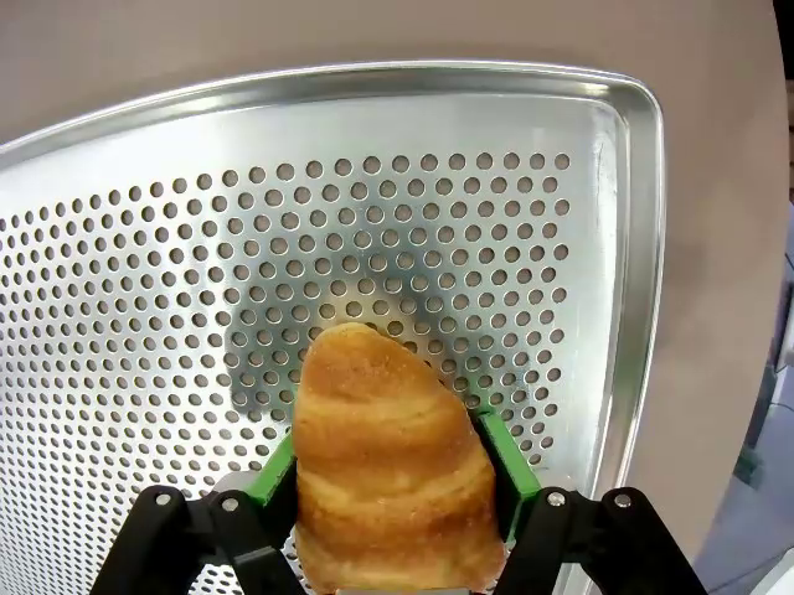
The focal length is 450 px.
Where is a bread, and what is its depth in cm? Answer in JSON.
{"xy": [398, 515], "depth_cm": 9.7}
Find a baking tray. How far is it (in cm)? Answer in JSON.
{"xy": [464, 207], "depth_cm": 12.8}
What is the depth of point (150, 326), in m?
0.13
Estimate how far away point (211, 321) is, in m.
0.13
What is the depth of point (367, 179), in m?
0.12
